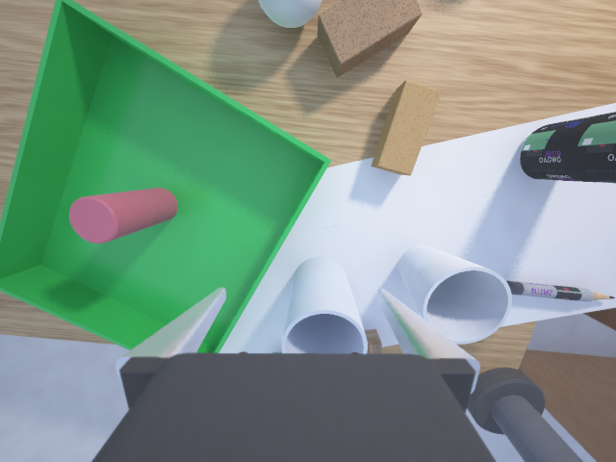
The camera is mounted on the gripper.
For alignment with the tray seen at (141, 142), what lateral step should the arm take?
left by 6.5 in
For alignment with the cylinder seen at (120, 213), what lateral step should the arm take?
left by 5.5 in
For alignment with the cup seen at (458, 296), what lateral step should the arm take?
right by 6.1 in
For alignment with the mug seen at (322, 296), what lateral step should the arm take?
right by 0.6 in
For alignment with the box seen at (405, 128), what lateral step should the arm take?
right by 3.6 in
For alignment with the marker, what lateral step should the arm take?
right by 11.1 in
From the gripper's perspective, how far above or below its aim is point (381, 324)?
down by 4.8 in
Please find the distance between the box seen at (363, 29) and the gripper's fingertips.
8.4 in
